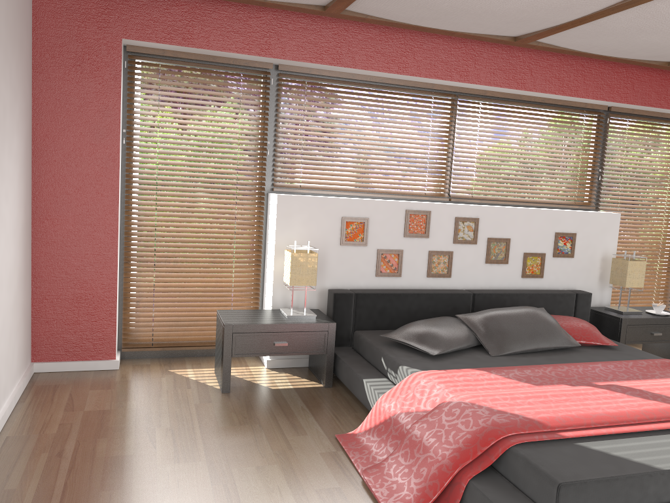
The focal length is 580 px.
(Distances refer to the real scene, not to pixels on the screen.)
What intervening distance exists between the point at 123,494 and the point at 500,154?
3682 millimetres

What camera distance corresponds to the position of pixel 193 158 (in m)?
3.98

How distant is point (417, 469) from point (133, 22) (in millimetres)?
3046

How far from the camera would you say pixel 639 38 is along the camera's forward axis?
12.1 ft

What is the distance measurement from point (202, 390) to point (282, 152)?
5.76ft

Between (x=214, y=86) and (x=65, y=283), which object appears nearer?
(x=65, y=283)

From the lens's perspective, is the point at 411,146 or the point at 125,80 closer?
the point at 125,80

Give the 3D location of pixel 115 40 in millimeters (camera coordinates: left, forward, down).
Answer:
(1351, 3571, -1294)

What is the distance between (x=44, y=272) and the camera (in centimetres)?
361

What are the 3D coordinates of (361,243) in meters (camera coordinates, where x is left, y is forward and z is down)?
(-0.19, 4.12, -0.06)

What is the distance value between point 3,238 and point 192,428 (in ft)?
4.36

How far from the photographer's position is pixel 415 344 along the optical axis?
349cm

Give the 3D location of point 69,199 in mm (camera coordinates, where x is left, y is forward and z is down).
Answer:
(1648, 3603, -323)

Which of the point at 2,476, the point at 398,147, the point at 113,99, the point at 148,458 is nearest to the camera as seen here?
the point at 2,476

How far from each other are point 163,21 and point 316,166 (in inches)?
55.4

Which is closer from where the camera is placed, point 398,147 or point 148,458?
point 148,458

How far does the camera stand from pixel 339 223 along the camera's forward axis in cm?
406

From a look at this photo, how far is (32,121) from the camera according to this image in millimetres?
3486

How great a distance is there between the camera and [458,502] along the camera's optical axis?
7.32 feet

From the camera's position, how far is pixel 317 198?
3.99 m

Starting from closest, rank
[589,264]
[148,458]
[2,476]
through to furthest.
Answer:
[2,476] < [148,458] < [589,264]

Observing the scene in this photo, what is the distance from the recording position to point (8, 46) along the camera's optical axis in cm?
287

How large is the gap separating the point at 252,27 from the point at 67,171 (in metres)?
1.50
